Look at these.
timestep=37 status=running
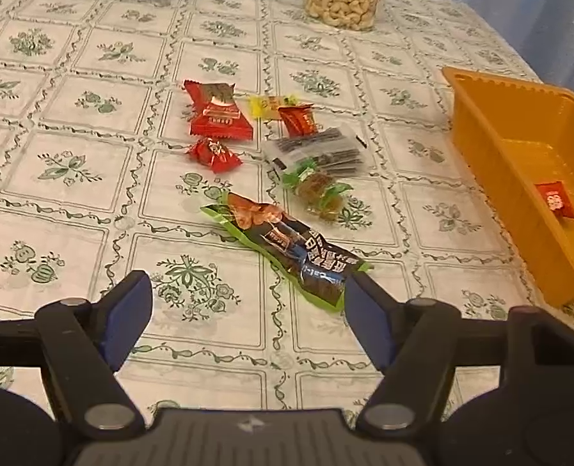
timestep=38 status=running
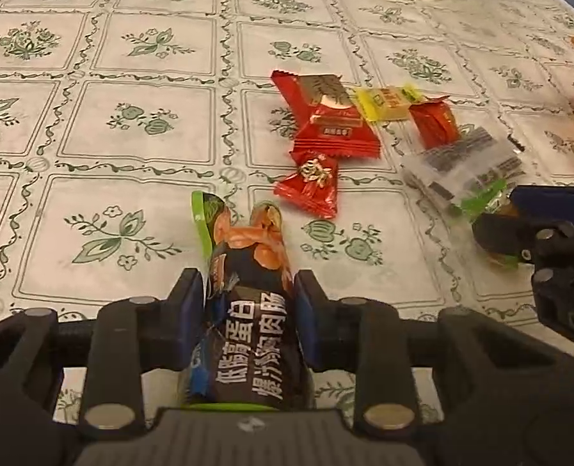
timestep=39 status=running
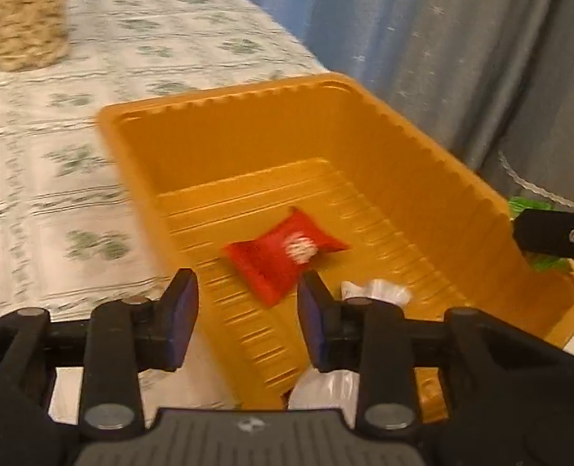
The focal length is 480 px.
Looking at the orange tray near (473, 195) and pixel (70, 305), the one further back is the orange tray near (473, 195).
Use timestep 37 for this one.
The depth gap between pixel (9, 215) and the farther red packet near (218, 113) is 9 cm.
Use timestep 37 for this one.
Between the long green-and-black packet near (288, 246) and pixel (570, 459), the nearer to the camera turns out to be pixel (570, 459).
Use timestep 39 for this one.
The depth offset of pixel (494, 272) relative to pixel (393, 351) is 21 cm.
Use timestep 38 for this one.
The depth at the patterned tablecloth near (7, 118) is 24 cm.
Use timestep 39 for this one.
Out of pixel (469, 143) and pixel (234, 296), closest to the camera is pixel (234, 296).
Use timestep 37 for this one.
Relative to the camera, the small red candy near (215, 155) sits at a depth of 34 cm.
